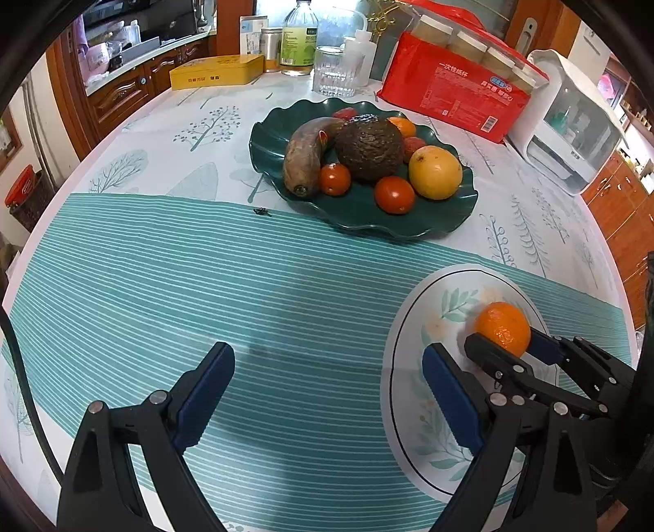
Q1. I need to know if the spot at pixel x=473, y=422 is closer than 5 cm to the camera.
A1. no

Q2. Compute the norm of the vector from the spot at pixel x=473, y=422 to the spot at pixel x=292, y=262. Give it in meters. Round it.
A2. approx. 0.15 m

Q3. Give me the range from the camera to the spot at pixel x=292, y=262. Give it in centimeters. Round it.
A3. approx. 18 cm

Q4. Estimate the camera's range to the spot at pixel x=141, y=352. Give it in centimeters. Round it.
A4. approx. 13 cm

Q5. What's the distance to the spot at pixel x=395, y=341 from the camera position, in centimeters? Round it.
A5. approx. 16 cm

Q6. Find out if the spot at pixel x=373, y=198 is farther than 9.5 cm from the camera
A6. yes

